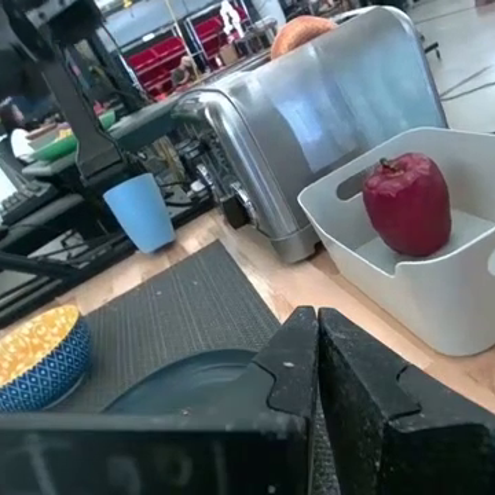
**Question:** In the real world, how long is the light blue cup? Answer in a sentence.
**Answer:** Along its longest axis, the light blue cup measures 11.1 centimeters.

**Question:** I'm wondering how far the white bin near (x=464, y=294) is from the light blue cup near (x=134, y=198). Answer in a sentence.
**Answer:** The distance of the light blue cup near (x=134, y=198) from the white bin near (x=464, y=294) is about 53.0 centimeters.

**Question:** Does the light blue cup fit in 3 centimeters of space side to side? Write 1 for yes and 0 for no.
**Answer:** 0

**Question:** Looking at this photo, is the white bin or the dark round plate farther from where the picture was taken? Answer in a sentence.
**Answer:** In terms of distance to the camera, between the white bin and the dark round plate the larger belongs to the dark round plate.

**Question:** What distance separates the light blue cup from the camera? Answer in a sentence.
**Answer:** The camera is separated from the light blue cup by 65.8 centimeters.

